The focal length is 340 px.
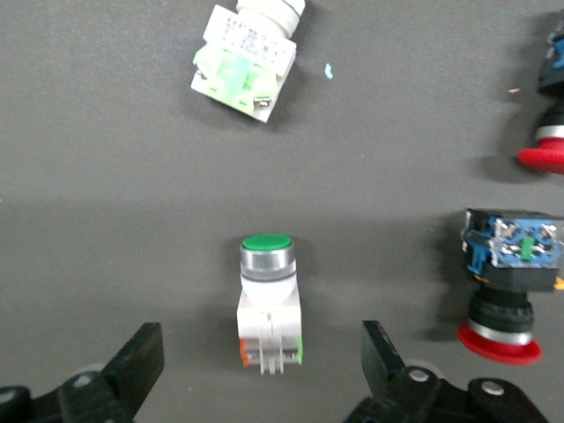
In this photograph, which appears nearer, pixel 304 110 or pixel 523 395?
pixel 523 395

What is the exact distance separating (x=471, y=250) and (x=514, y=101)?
80mm

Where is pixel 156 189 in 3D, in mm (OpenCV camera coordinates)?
(-68, -13, 180)

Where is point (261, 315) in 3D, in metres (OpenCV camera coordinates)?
(-0.011, 0.048, 0.162)

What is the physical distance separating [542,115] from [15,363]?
32.6 cm

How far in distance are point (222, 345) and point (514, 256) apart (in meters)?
0.16

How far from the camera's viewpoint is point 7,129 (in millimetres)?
172

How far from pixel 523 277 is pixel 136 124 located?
0.21 meters

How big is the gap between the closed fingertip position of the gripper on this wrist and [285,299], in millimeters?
24

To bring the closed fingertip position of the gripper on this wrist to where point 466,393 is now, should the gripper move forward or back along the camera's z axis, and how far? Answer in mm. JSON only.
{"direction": "back", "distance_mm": 63}

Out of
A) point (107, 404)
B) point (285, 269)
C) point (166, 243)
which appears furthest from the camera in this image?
point (166, 243)

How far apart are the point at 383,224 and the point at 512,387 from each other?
10.2 centimetres

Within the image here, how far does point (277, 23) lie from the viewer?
0.471ft

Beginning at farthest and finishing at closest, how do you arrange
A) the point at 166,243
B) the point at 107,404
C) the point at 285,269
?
the point at 166,243 → the point at 285,269 → the point at 107,404

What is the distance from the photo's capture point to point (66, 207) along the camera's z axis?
7.13 inches

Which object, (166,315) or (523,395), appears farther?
(166,315)

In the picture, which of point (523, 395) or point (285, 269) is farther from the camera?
point (285, 269)

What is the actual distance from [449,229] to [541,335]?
92 millimetres

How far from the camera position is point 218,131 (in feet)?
0.57

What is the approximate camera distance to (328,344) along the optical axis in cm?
20.3

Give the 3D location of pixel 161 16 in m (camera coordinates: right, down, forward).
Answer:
(-0.059, -0.095, 0.162)

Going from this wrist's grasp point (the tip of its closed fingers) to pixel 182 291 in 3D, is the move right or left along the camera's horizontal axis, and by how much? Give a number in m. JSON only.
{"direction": "left", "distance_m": 0.047}

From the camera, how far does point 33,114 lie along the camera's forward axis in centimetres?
17.0

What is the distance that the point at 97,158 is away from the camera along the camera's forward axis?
0.18m

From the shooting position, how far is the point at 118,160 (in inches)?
6.95

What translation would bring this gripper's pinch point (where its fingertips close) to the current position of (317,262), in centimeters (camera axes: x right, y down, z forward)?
(2.9, -3.6, 2.7)

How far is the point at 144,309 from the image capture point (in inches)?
7.69
